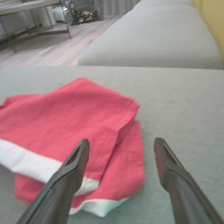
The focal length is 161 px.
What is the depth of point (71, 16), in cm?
282.6
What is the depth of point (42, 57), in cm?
171.3
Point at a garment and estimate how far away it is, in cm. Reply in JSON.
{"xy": [57, 118], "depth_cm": 21.9}
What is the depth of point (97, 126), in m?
0.199
